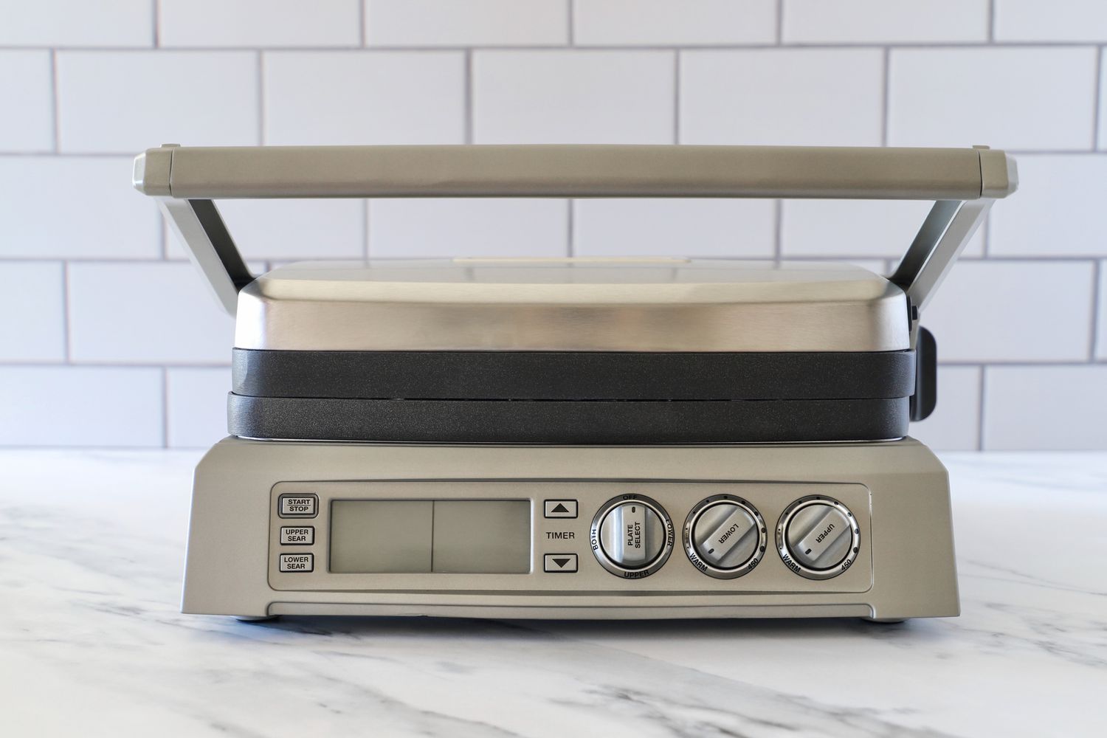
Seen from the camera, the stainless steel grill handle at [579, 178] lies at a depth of 48.9 cm.
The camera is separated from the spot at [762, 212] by 90.2 cm.
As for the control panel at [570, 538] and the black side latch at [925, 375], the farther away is the black side latch.
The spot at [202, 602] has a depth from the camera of 48.7 cm.
